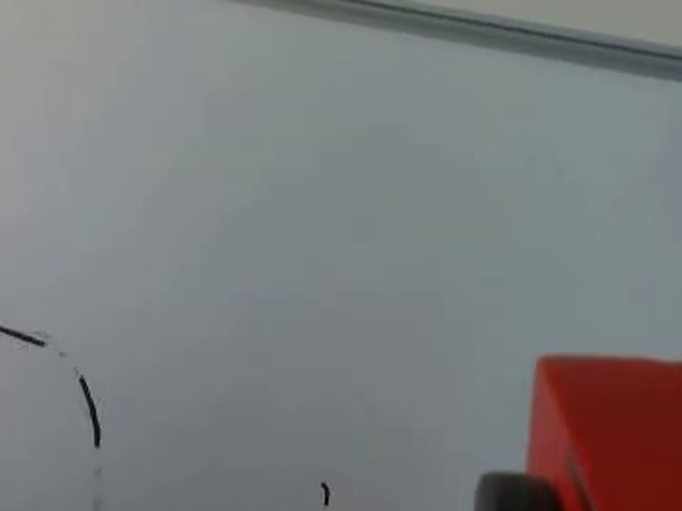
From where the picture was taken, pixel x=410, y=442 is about 45.9 centimeters away.
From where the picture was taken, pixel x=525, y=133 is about 50.5 centimeters away.
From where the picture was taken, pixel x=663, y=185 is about 49.5 centimeters away.
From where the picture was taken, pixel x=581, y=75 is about 51.4 centimeters away.
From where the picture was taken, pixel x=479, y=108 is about 51.0 centimeters away.
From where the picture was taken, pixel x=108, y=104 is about 51.5 centimeters away.
